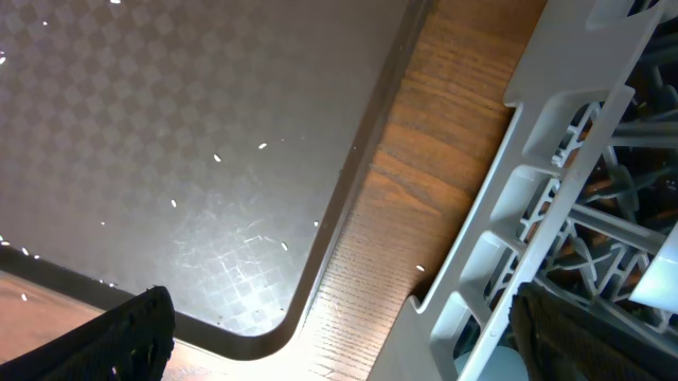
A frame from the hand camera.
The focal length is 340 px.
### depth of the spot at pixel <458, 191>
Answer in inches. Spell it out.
ten inches

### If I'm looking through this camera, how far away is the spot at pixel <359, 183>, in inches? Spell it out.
ten inches

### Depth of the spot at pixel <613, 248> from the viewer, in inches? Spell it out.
nine inches

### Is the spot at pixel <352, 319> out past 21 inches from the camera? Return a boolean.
false

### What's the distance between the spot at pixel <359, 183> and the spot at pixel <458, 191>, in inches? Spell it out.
three inches

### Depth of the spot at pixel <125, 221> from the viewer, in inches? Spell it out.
ten inches

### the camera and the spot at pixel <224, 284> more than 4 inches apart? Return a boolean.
true

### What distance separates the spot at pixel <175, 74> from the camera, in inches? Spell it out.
ten inches

